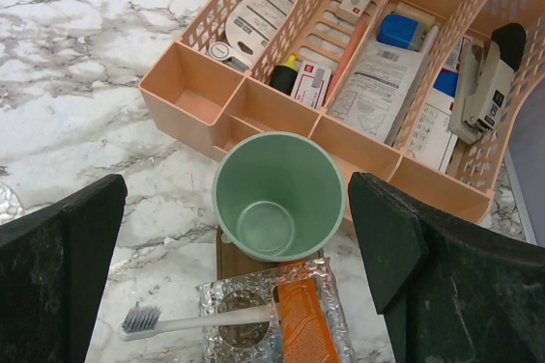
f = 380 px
Sideways, where's the marble located at (51, 40) compared to the fingertips? -> Should be 24.5 centimetres left.
The marble located at (51, 40) — how far ahead of the fingertips along the approach axis? -> The marble located at (51, 40) is 31.9 centimetres ahead.
